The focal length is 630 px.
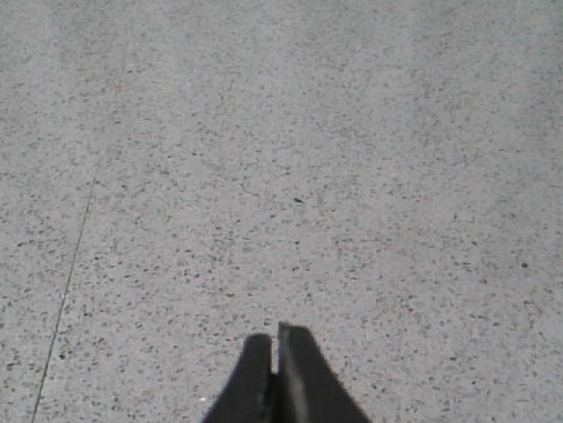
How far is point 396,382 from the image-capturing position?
28.5 centimetres

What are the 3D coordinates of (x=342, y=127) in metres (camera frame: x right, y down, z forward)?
(0.040, -0.056, 0.421)

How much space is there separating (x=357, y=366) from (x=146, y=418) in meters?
0.096

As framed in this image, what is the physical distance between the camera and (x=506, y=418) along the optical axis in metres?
0.273

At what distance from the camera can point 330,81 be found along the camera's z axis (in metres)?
0.461

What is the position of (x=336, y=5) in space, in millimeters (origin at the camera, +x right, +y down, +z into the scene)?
(48, -177, 546)

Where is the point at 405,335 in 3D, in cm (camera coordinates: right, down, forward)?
(5.8, 5.9, 30.2)

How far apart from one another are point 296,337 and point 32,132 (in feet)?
1.180

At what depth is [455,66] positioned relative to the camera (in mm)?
474

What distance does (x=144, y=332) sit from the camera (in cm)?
30.4

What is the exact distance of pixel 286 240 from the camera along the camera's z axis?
34.7cm

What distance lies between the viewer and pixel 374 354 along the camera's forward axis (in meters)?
0.295

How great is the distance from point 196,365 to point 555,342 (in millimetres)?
166

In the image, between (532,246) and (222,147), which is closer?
(532,246)

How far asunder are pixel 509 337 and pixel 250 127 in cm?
20.9

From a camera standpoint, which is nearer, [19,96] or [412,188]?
[412,188]

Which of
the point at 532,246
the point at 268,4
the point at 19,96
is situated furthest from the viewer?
the point at 268,4

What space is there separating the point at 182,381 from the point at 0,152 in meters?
0.212

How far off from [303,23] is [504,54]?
0.159m

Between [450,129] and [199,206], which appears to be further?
[450,129]

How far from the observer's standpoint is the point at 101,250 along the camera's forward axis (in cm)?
34.2

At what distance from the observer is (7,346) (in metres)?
0.299

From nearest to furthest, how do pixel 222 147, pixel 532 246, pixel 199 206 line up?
pixel 532 246 < pixel 199 206 < pixel 222 147
